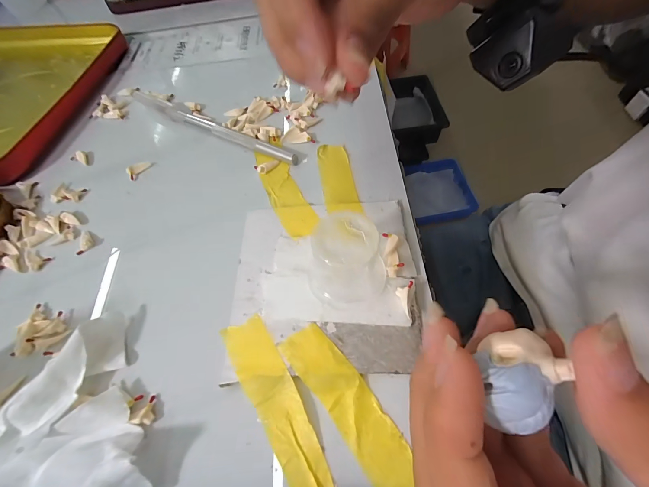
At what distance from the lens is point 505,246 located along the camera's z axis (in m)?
0.30

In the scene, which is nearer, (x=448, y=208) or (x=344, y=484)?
(x=344, y=484)

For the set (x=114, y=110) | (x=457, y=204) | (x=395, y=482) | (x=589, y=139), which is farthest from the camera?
(x=457, y=204)

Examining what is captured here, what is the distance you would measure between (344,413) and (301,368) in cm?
2.5

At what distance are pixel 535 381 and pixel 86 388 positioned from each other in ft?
0.58

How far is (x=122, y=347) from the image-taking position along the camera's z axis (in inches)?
5.68

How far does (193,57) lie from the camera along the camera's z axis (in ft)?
0.93

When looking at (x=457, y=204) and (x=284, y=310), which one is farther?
(x=457, y=204)

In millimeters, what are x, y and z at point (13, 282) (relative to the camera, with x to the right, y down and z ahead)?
(-179, 23, 174)

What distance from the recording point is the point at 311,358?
0.438ft

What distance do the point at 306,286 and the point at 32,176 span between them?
219 mm

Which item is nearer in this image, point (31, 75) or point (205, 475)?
point (205, 475)

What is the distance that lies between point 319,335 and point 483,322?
0.223 feet

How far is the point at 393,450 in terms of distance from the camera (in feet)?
0.39

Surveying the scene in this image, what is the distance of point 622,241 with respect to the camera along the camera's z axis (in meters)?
0.20

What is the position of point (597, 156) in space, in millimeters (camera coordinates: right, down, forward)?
(465, -148, 513)

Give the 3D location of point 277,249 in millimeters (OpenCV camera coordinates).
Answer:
(-25, 3, 163)

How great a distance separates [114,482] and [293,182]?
0.16 metres

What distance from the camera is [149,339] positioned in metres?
0.15

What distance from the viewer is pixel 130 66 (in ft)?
0.92

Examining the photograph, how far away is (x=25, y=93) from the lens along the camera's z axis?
1.069 feet

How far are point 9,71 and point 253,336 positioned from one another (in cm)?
40.9

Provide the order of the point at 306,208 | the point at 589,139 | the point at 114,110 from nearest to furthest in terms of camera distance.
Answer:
1. the point at 306,208
2. the point at 114,110
3. the point at 589,139
